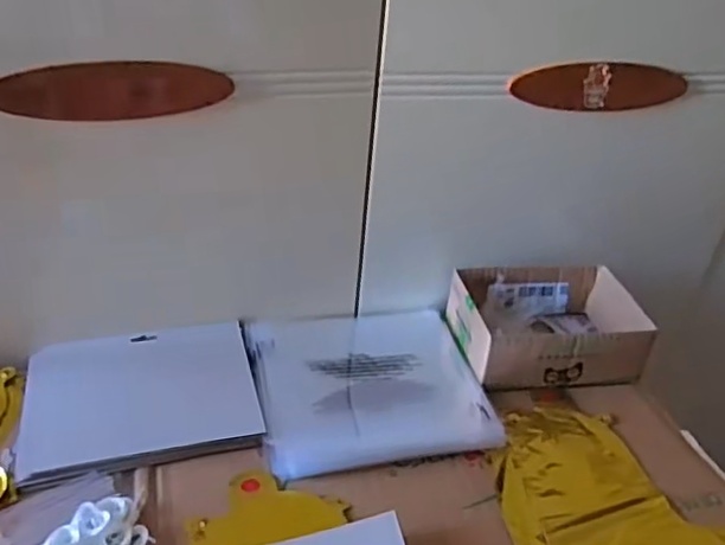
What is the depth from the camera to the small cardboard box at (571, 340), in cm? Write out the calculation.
Edges: (450, 329), (656, 326)
Actual size across the line of sight ≈ 22.6 cm
Size in the image = sqrt((656 - 450)^2 + (329 - 326)^2) = 206 px
Focal length ≈ 680 px
Depth = focal length * actual size / size in the image = 680 * 22.6 / 206 = 74.6 cm
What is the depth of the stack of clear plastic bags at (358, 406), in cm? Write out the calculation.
Edges: (263, 441), (492, 404)
Actual size across the line of sight ≈ 23.2 cm
Size in the image = sqrt((492 - 263)^2 + (441 - 404)^2) = 232 px
Depth = focal length * actual size / size in the image = 680 * 23.2 / 232 = 68.0 cm
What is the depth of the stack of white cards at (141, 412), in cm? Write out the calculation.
Edges: (20, 420), (255, 383)
Actual size across the line of sight ≈ 22.3 cm
Size in the image = sqrt((255 - 20)^2 + (420 - 383)^2) = 238 px
Depth = focal length * actual size / size in the image = 680 * 22.3 / 238 = 63.7 cm
